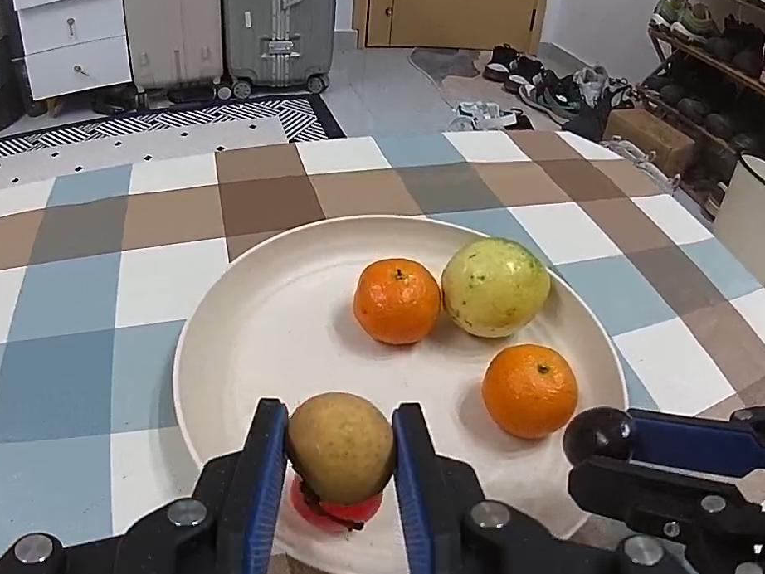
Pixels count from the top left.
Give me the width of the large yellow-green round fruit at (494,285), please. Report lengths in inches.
Just about 2.1 in.
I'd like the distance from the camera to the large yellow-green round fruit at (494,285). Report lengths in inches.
Somewhere near 9.9 in.
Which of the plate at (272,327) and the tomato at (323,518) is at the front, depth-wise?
Going with the tomato.
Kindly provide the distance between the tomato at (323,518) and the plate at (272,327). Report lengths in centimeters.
Straight line: 11.7 cm.
